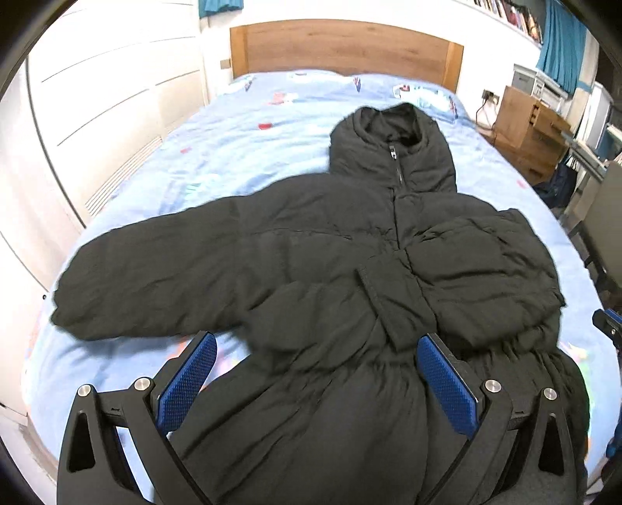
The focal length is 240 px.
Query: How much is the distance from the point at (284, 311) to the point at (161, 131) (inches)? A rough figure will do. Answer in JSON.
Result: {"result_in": 55}
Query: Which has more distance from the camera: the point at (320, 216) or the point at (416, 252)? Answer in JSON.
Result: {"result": "point at (320, 216)"}
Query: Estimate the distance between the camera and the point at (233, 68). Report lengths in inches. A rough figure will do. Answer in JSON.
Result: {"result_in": 47}
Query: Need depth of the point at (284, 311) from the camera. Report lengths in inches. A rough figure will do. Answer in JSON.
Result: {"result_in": 9}
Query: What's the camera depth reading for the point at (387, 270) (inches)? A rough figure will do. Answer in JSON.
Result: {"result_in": 10}
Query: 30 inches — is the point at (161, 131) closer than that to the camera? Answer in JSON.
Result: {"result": false}
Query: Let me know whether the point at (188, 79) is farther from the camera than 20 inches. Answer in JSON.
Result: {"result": true}
